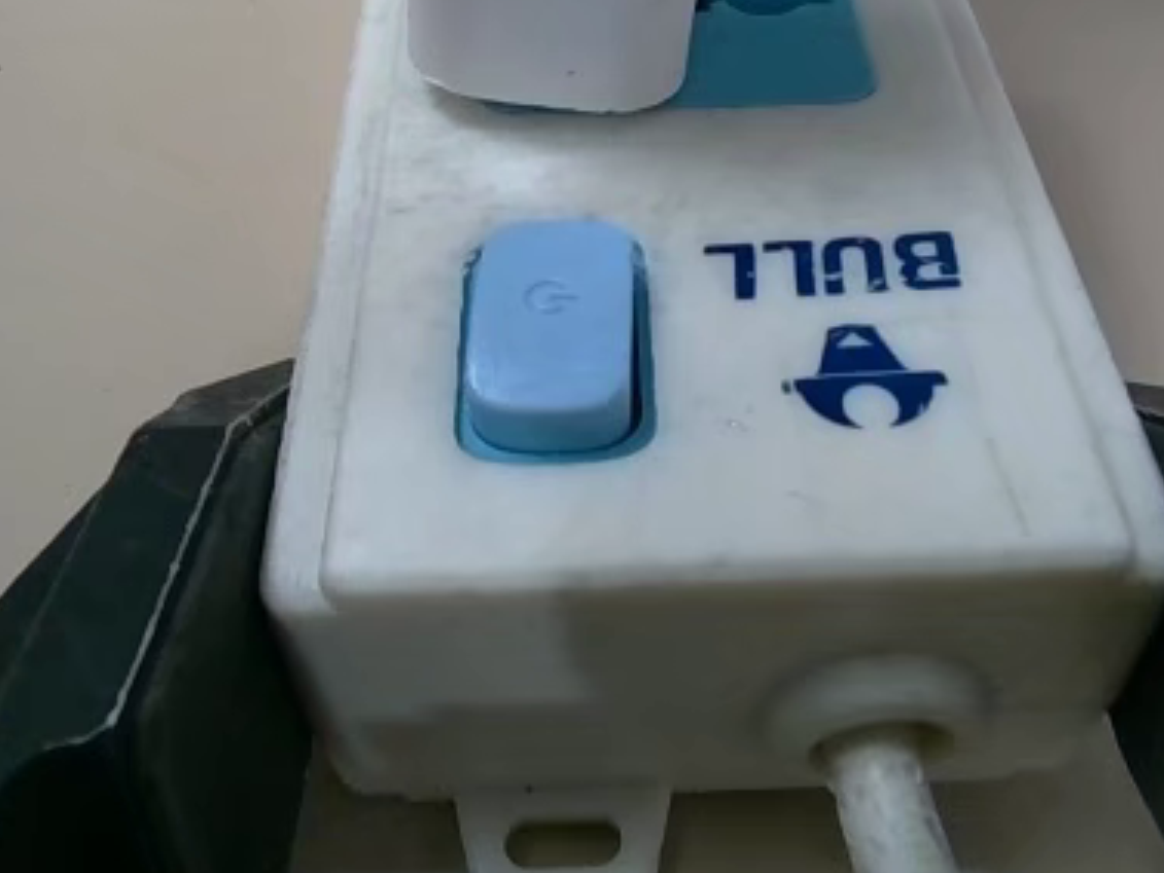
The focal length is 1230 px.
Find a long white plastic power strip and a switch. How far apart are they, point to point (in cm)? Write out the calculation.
Long white plastic power strip: pixel (816, 559), depth ~ 7.1 cm
Switch: pixel (551, 322), depth ~ 7.9 cm
Difference in the image plane ~ 2.1 cm
Depth difference = 7.9 - 7.1 = 0.8 cm
Total distance = sqrt(difference in the image plane**2 + depth difference**2) = sqrt(2.1**2 + 0.8**2) = 2.2 cm
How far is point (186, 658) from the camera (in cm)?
6.2
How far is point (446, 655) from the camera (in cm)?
7.4
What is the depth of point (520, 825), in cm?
8.5
